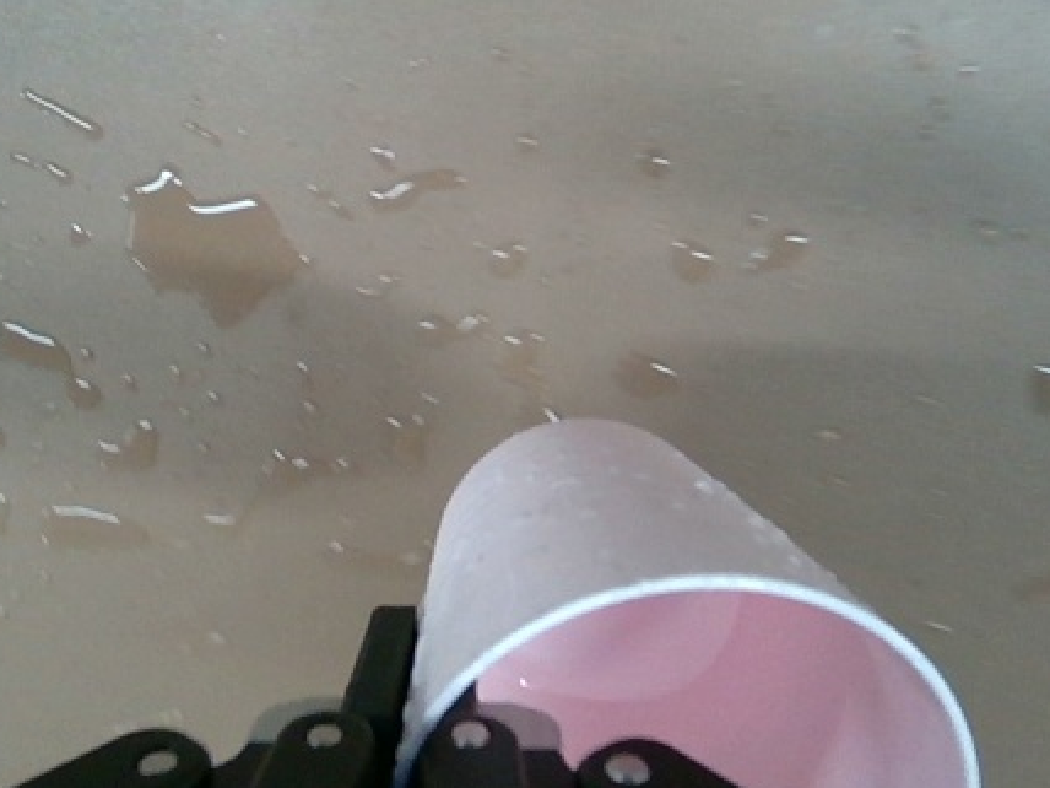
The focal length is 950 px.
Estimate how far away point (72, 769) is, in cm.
11.2
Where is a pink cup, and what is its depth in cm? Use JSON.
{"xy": [612, 592], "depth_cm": 12.4}
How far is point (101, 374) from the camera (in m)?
0.29
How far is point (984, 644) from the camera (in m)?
0.32
